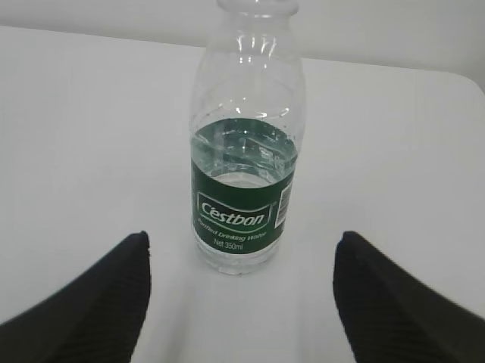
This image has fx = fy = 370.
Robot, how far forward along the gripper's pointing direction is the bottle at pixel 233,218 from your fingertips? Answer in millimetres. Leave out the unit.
66
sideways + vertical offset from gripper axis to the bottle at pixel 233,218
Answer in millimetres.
3 to the left / 31 down
